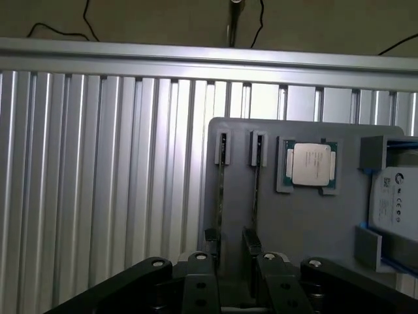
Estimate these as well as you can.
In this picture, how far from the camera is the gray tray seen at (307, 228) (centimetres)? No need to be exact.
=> 27
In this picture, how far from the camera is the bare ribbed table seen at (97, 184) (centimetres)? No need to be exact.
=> 29
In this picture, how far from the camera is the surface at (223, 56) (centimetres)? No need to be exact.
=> 28
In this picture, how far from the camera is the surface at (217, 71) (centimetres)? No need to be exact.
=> 28
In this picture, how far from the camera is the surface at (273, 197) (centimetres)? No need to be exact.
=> 27
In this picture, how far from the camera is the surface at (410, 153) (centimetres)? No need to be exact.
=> 21
